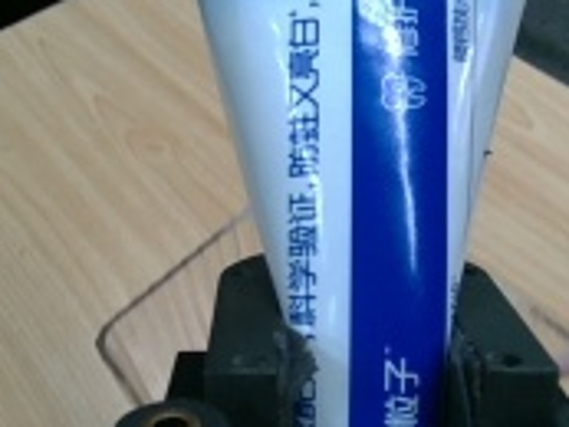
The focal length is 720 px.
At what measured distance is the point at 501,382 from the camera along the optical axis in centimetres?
7.3

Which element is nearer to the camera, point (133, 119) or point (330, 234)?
point (330, 234)

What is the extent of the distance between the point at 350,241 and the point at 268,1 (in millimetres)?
28

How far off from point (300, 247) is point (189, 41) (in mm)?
401

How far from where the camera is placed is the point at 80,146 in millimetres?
404

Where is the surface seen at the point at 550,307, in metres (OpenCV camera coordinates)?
(0.120, 0.042, 0.319)

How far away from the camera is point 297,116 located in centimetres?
8.1

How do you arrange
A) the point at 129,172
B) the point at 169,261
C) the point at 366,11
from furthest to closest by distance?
the point at 129,172 > the point at 169,261 > the point at 366,11

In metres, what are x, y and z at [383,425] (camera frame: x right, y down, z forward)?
(0.011, 0.024, 0.079)

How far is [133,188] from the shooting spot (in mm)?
380

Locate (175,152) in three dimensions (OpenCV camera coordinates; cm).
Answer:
(-5.9, -3.3, 39.6)

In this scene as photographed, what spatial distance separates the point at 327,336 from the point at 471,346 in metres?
0.02

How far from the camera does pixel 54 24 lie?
1.581 ft

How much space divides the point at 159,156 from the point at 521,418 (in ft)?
1.11

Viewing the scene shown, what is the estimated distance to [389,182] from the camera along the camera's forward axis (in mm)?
80

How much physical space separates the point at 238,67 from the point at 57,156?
0.34 m

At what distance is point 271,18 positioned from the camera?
81mm

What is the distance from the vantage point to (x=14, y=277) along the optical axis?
13.63 inches

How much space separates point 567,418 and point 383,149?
34 millimetres

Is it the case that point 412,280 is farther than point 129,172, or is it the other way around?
point 129,172

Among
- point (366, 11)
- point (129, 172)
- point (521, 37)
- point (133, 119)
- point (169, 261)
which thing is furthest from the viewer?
point (521, 37)

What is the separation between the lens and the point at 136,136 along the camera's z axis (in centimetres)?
40.6
